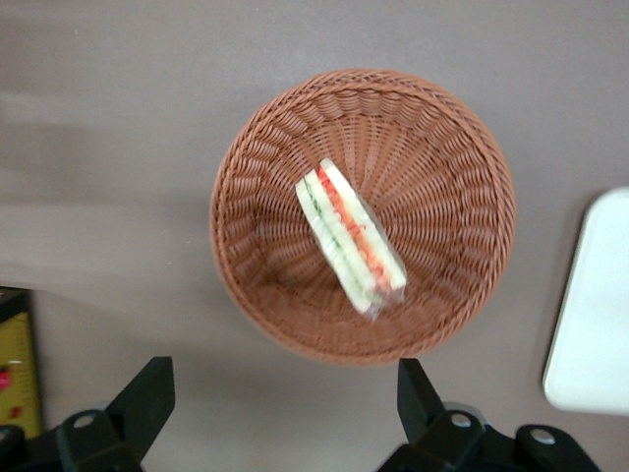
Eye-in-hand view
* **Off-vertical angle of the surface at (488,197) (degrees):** 24°
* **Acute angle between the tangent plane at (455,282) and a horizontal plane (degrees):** 59°
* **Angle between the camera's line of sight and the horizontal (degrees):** 76°
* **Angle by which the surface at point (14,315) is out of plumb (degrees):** 2°
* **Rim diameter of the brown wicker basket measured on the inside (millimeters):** 273 millimetres
